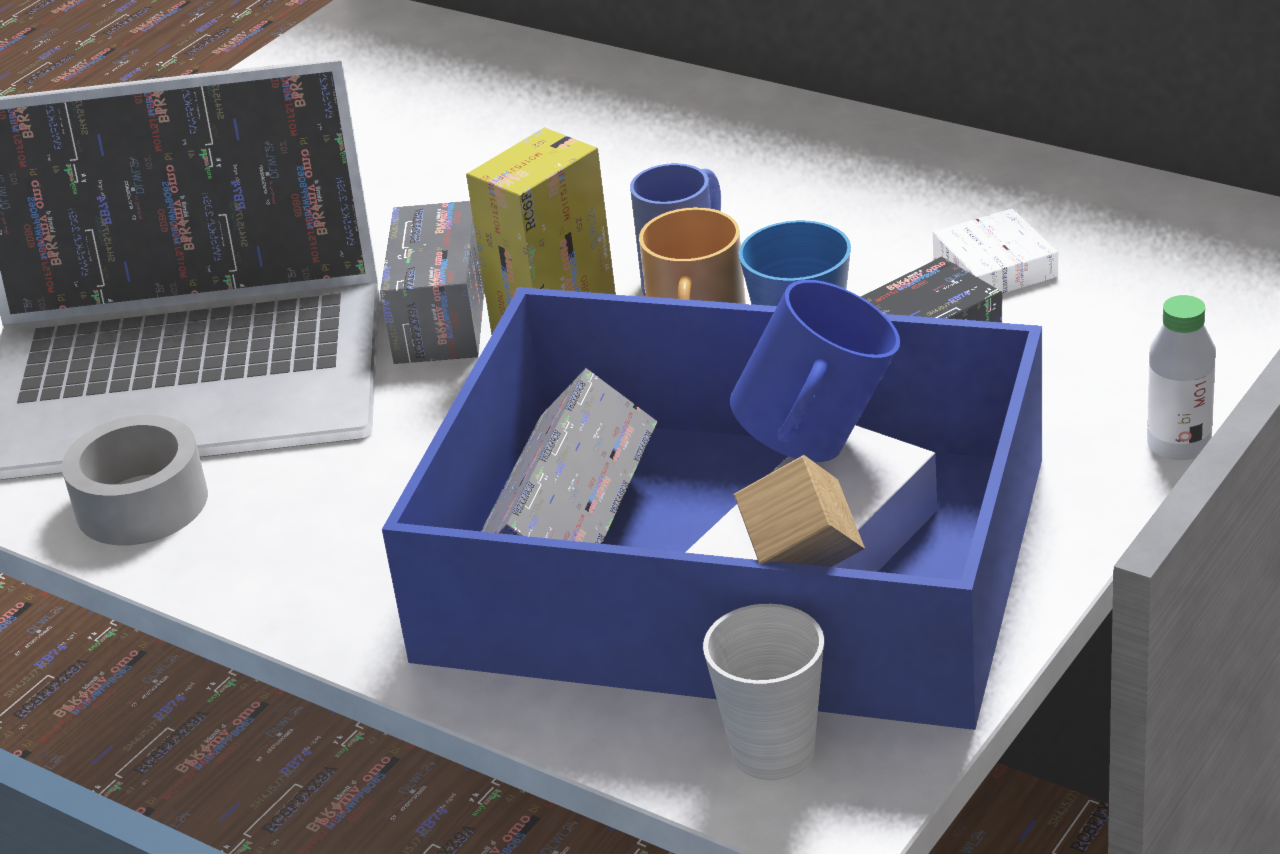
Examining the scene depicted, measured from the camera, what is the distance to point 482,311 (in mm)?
2103

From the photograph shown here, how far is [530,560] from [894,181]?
702 mm

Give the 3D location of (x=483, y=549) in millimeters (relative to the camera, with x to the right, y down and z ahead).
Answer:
(-104, 82, 1662)

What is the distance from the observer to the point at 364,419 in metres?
1.973

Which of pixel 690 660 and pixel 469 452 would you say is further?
pixel 469 452

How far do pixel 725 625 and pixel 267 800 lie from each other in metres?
1.312

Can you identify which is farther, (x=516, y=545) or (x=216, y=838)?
(x=216, y=838)

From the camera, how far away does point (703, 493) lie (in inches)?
73.51

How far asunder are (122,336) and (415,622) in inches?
20.53

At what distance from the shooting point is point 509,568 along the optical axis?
166.6 cm

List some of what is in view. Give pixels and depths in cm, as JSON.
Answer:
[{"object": "box", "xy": [574, 466], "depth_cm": 178.2}]

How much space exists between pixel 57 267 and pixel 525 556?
2.181 feet

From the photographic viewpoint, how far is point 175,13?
4.471m

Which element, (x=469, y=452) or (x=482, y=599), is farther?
(x=469, y=452)

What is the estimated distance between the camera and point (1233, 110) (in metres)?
2.110

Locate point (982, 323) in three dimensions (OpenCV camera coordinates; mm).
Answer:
(248, -75, 1806)

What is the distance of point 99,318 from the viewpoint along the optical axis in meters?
2.134

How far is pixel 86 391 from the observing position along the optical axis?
2.044m
